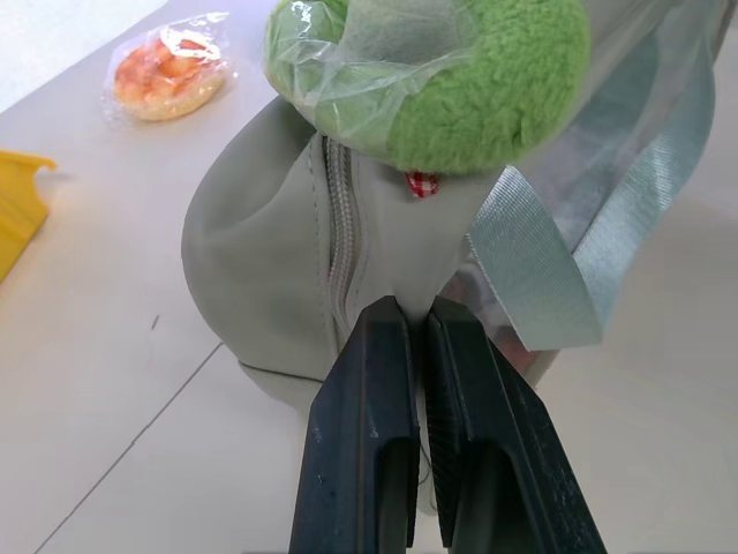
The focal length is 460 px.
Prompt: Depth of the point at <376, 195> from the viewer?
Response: 8.6 centimetres

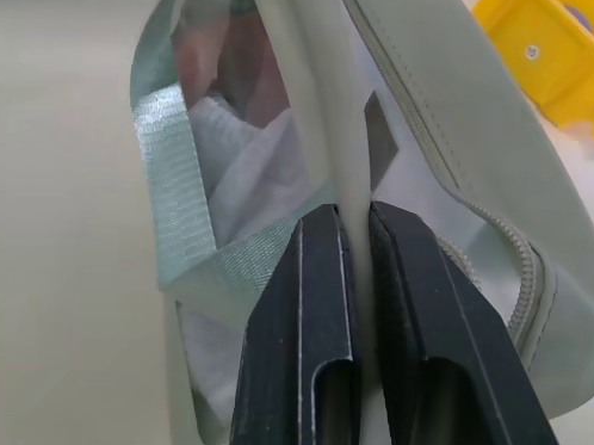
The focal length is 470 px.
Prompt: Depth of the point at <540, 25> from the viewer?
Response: 39.0 centimetres

